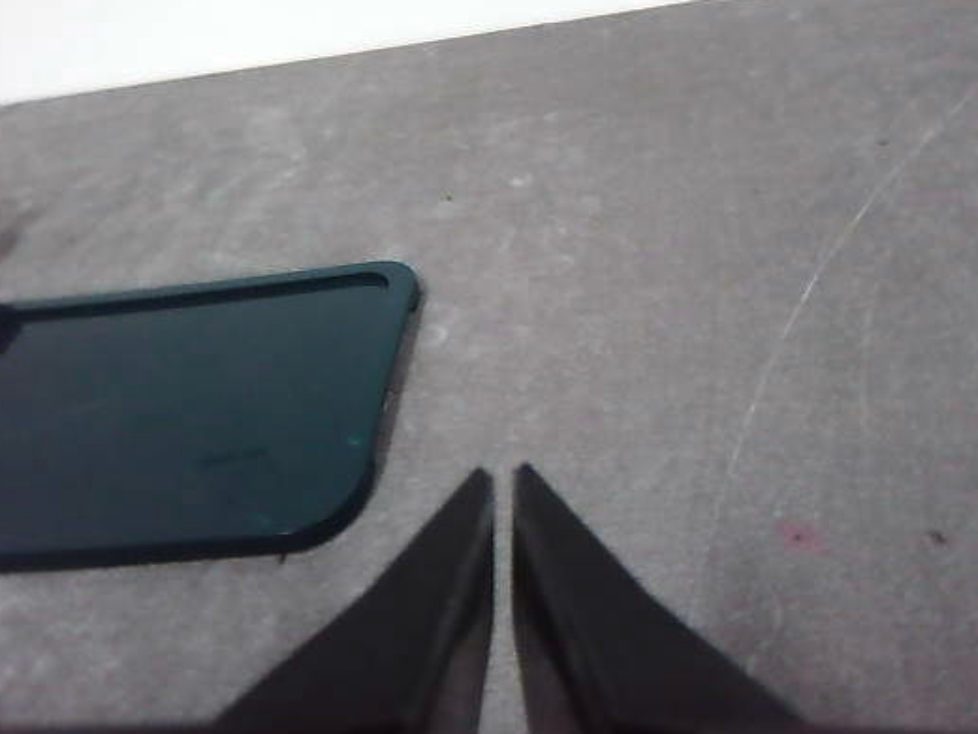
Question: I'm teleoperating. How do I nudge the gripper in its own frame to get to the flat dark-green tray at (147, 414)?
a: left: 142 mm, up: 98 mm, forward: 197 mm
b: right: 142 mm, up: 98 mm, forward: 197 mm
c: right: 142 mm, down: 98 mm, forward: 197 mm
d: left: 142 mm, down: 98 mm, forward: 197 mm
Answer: d

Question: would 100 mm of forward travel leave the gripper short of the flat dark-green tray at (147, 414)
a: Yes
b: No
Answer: a

